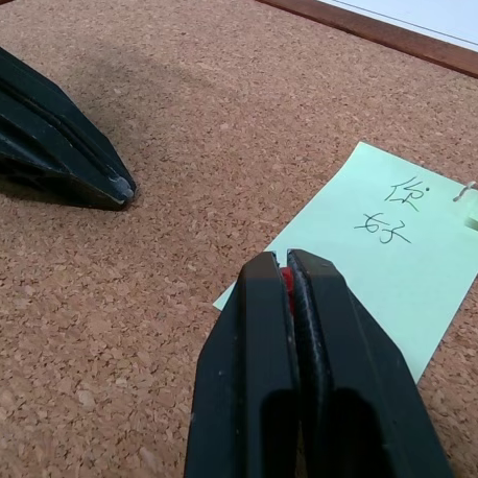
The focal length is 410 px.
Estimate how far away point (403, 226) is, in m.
0.121
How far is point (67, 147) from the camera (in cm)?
11.8
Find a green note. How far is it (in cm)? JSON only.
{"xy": [409, 248], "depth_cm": 11.6}
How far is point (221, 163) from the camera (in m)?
0.141
